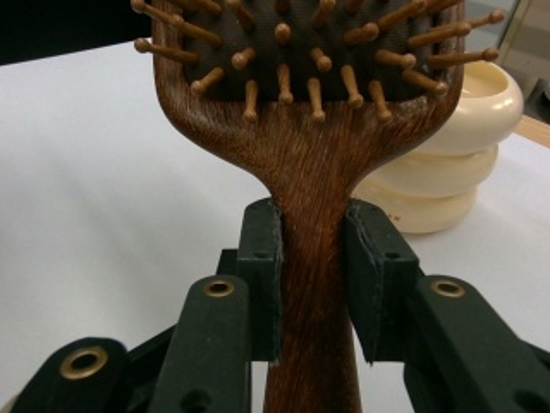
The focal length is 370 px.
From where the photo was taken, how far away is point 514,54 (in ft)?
4.11

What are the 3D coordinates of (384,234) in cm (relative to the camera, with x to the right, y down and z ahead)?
(2.3, 0.6, 8.0)

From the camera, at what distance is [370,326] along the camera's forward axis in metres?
0.07

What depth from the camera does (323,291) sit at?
0.09m

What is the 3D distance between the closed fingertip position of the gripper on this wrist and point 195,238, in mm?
149

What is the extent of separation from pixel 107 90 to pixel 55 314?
0.27 metres

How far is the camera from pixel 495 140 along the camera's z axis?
0.21 metres

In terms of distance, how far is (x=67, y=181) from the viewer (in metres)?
0.28

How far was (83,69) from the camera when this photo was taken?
1.402 feet

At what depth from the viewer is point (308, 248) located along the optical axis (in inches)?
3.40

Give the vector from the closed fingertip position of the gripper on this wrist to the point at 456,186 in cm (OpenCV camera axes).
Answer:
(10.1, -1.9, 11.4)

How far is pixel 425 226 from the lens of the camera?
0.805ft

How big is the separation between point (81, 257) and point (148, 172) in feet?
0.29

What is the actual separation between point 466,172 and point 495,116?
3.7cm

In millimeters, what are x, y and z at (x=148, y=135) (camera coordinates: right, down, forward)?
(-113, -64, 335)

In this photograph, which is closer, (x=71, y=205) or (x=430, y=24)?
(x=430, y=24)

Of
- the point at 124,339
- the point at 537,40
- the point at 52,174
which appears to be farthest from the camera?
the point at 537,40

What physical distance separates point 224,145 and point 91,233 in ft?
0.65

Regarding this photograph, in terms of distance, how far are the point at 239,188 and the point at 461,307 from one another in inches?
9.21

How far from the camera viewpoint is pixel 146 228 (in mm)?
252

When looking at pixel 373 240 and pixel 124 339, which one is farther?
pixel 124 339

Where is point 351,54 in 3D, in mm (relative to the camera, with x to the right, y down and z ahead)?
(16, -33, 80)

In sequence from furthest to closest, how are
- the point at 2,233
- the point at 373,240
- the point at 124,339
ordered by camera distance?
the point at 2,233
the point at 124,339
the point at 373,240

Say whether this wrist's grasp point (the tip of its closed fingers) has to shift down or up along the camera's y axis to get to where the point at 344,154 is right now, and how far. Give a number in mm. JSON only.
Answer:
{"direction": "up", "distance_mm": 18}

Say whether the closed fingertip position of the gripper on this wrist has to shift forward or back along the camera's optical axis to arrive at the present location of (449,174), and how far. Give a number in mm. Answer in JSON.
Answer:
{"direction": "forward", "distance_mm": 107}

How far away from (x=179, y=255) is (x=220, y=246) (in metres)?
0.03

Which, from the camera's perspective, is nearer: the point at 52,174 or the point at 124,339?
the point at 124,339
